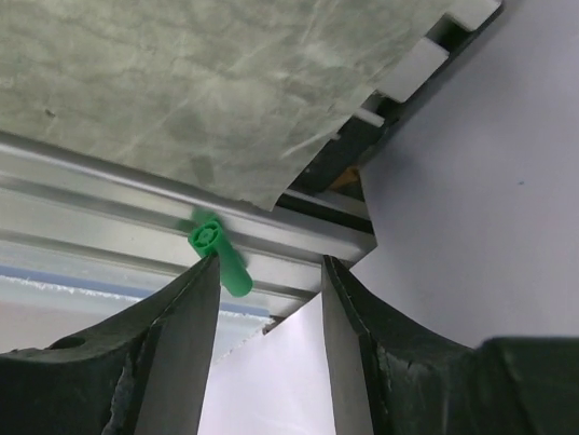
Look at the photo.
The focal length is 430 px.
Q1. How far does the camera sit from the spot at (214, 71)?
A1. Around 0.106 metres.

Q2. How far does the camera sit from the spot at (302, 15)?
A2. Around 0.096 metres.

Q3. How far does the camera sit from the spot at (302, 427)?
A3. Around 0.194 metres.

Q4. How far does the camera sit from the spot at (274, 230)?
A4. Around 0.161 metres.

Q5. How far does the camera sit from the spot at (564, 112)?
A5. Around 0.110 metres.

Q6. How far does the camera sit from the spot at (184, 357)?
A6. Around 0.102 metres.

